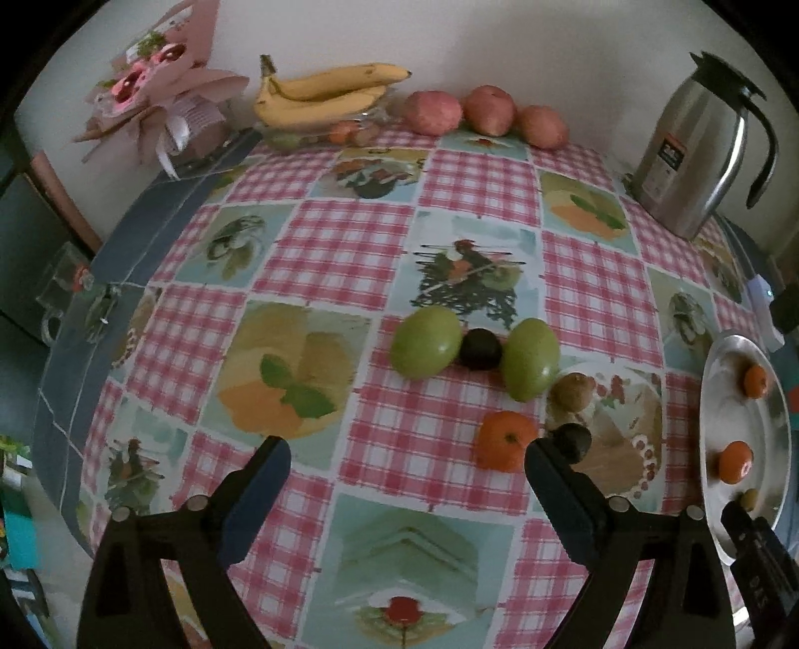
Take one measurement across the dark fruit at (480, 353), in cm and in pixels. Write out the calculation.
Actual size ≈ 2.7 cm
Opposite edges: (480, 328), (480, 369)
Size in the image = 369 - 328 = 41 px
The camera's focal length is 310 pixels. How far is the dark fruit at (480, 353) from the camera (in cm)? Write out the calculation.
Depth = focal length · actual size / size in the image = 310 · 2.7 / 41 = 20.4 cm
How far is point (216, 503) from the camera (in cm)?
6.6
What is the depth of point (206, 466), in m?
0.184
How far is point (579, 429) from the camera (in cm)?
17.2
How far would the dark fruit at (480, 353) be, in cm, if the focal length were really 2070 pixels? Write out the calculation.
Depth = focal length · actual size / size in the image = 2070 · 2.7 / 41 = 136.3 cm
